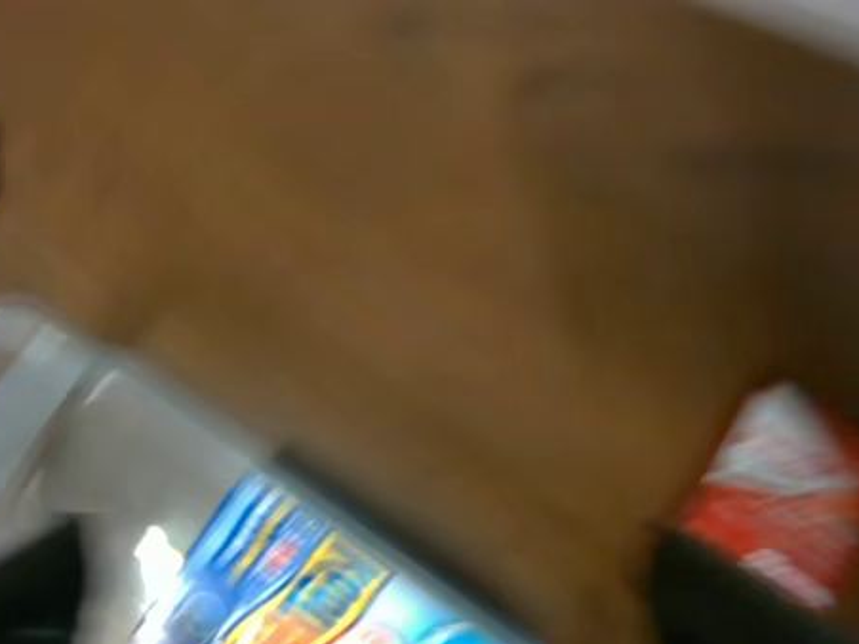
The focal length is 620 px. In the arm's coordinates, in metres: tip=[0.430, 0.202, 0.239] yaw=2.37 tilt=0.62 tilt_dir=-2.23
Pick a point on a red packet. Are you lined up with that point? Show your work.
Red packet: pixel (800, 488)
Spot straight below the gripper: (404, 491)
Offset right in the picture ≈ 0.190 m
Offset up in the picture ≈ 0.004 m
Picture right, in the arm's axes = (cos(yaw), sin(yaw)) = (cos(2.37), sin(2.37)) = (-0.717, 0.697)
Picture up, in the arm's axes = (-sin(yaw), cos(yaw)) = (-0.697, -0.717)
Move = offset right × picture right + offset up × picture up = 0.190 × (-0.717, 0.697) + 0.004 × (-0.697, -0.717) = (-0.139, 0.130) m
New position = tip + move = (0.430, 0.202) + (-0.139, 0.130) = (0.291, 0.332) m
Distance to move = √((-0.139)² + 0.130²) = 0.190 m
Lined up (within 0.02 m)? 0.190 ≥ 0.02, so no
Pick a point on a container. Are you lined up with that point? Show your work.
Container: pixel (39, 431)
Spot straight below the gripper: (404, 491)
Offset right in the picture ≈ -0.205 m
Offset up in the picture ≈ 0.030 m
Picture right, in the arm's axes = (cos(yaw), sin(yaw)) = (cos(2.37), sin(2.37)) = (-0.717, 0.697)
Picture up, in the arm's axes = (-sin(yaw), cos(yaw)) = (-0.697, -0.717)
Move = offset right × picture right + offset up × picture up = -0.205 × (-0.717, 0.697) + 0.030 × (-0.697, -0.717) = (0.126, -0.164) m
New position = tip + move = (0.430, 0.202) + (0.126, -0.164) = (0.556, 0.038) m
Distance to move = √(0.126² + (-0.164)²) = 0.207 m
Lined up (within 0.02 m)? 0.207 ≥ 0.02, so no
